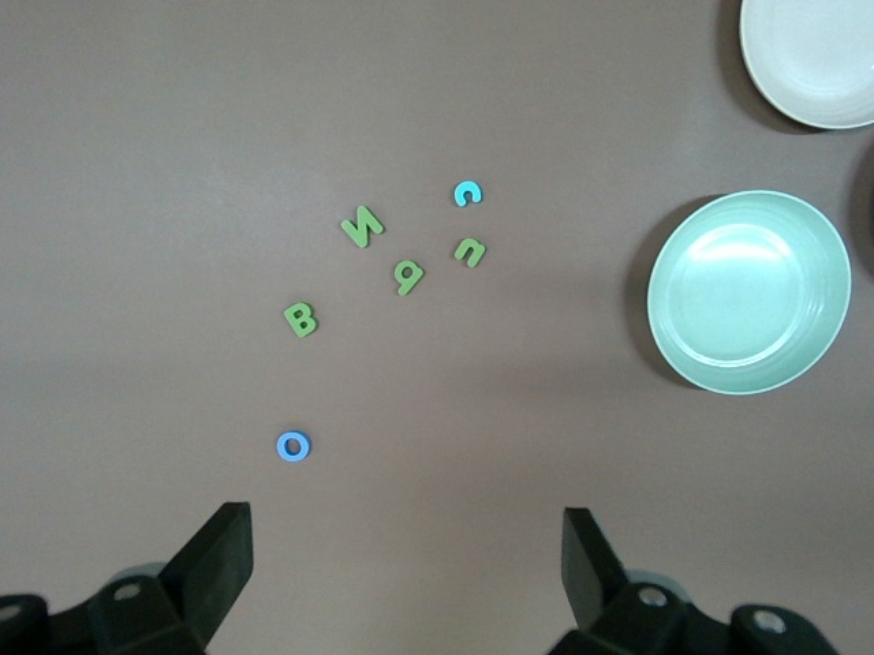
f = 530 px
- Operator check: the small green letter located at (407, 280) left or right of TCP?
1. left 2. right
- 1
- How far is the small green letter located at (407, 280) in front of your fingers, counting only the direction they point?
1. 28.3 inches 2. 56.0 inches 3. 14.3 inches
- 3
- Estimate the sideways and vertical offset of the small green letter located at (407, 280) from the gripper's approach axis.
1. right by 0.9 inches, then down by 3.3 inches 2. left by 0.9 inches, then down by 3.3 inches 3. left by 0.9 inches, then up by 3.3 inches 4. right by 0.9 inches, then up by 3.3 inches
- 3
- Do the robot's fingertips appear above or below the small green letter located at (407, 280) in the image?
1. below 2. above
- 1
